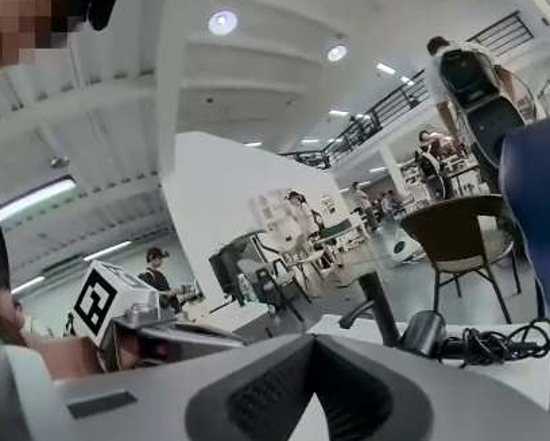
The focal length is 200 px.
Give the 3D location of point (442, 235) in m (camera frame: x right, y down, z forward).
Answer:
(0.649, 0.049, 0.625)

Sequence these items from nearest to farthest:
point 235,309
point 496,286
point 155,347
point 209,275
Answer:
1. point 155,347
2. point 496,286
3. point 235,309
4. point 209,275

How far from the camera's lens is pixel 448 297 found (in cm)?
100.8

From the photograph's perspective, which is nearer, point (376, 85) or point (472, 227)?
point (472, 227)

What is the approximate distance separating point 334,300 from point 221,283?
1.561 meters

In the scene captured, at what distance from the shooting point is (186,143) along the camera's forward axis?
3.520m

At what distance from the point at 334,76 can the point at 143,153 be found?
5163 millimetres

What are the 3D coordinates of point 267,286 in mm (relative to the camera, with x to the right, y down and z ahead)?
(-87, 660, 2000)

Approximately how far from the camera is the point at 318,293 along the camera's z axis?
8.106ft

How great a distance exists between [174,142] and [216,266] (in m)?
1.652

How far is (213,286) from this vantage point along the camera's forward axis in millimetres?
2767

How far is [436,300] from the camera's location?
714mm

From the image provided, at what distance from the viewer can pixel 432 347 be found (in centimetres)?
22.0

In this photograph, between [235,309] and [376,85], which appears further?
[376,85]

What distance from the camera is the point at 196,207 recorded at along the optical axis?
3.172 meters

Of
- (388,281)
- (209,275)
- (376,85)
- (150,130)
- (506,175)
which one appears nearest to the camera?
(506,175)

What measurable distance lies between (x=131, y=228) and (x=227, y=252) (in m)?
2.834

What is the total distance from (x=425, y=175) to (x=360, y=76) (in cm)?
375.4

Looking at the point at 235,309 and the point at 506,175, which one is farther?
the point at 235,309

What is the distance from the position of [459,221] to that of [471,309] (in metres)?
0.723

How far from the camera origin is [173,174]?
310.2 cm

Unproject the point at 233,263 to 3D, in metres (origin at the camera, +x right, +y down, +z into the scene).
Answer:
(-0.524, 0.534, 2.553)

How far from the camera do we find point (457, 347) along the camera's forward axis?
0.192 metres
